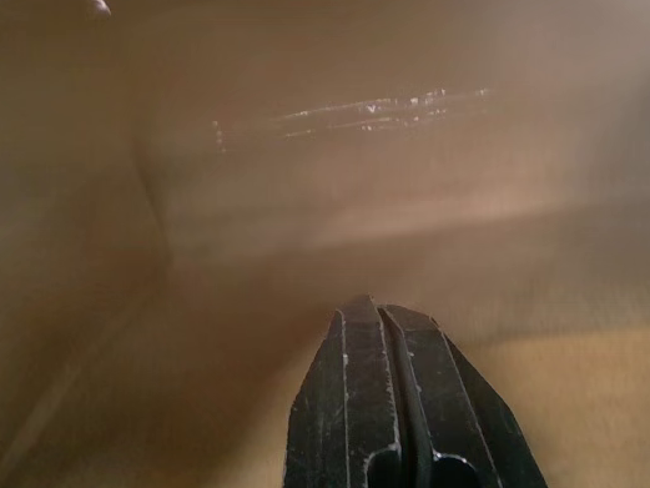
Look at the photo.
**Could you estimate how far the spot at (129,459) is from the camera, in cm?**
Approx. 10.2 cm

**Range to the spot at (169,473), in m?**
Approx. 0.096 m

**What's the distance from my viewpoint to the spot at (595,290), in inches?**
Approx. 4.9 in

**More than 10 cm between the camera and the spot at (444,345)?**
Nope

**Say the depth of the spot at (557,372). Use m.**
Approx. 0.099 m

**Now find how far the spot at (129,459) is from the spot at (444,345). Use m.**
Approx. 0.072 m

